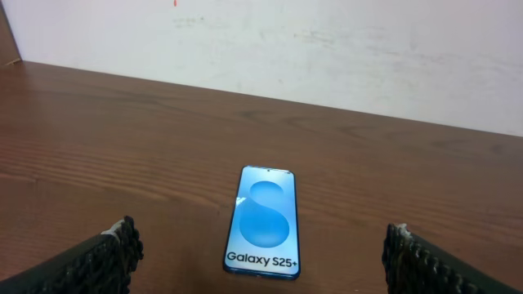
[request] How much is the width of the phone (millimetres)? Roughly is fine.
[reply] 75
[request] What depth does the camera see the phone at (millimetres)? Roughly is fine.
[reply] 267
